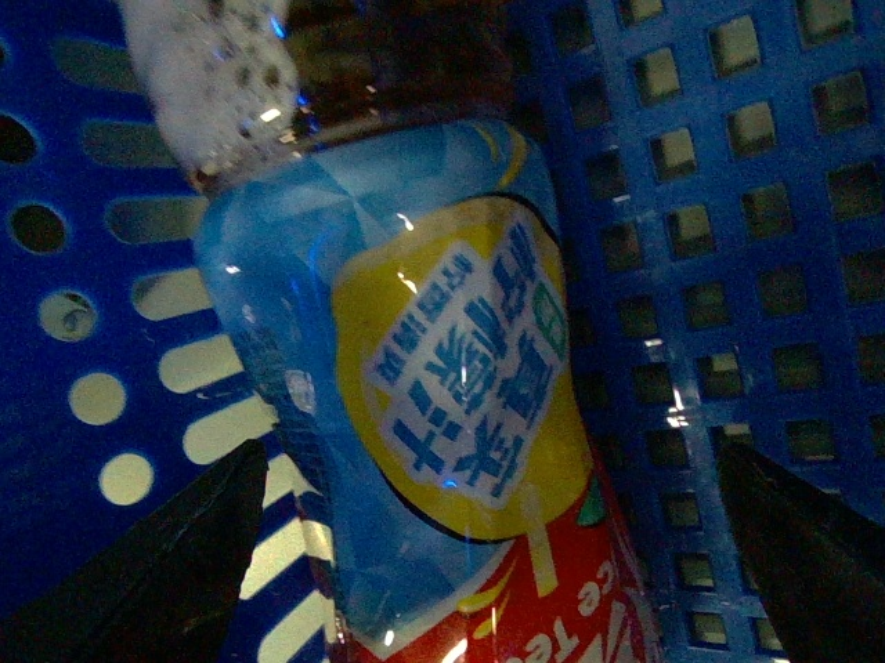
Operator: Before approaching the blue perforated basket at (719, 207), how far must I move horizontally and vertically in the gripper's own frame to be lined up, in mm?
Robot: Move 47 mm right and 38 mm up.
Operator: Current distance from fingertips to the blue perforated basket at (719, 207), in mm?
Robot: 69 mm away.
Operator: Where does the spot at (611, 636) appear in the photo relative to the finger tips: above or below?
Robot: The spot at (611, 636) appears below the finger tips in the photo.
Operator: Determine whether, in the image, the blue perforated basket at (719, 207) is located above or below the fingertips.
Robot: In the image, the blue perforated basket at (719, 207) is above the fingertips.
